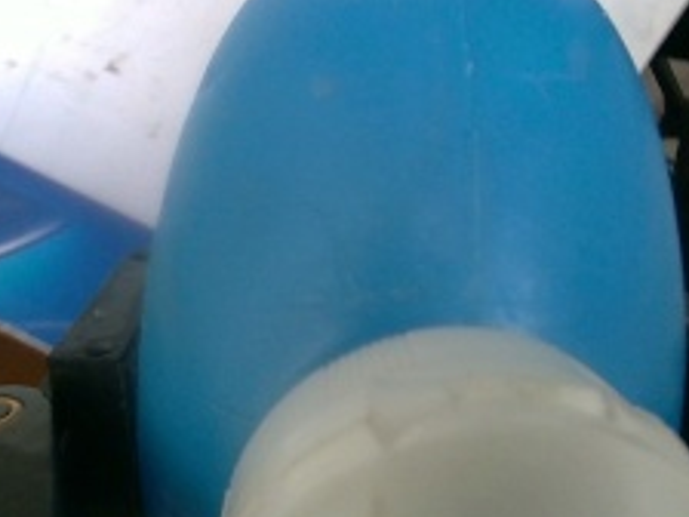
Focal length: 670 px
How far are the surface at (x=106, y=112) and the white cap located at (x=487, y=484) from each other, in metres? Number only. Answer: 0.372
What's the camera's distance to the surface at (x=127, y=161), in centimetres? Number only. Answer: 38.4
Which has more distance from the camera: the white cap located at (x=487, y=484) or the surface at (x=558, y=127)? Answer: surface at (x=558, y=127)
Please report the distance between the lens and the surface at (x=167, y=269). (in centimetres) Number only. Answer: 7.5
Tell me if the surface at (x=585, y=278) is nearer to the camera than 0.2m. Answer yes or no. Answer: Yes
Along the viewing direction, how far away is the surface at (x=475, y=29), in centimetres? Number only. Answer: 7.5
